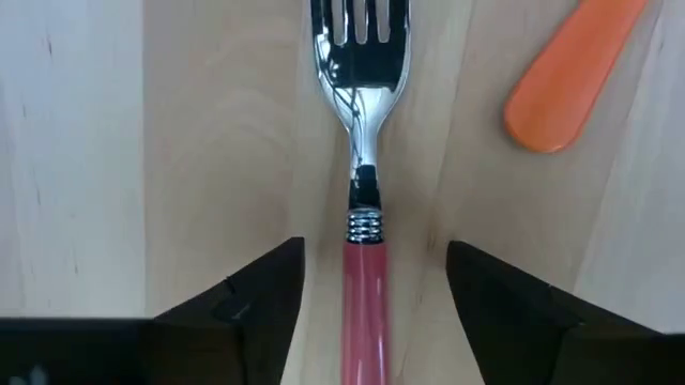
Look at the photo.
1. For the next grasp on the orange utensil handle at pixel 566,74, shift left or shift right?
Confirmed: right.
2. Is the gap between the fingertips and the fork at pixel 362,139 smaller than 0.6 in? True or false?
False
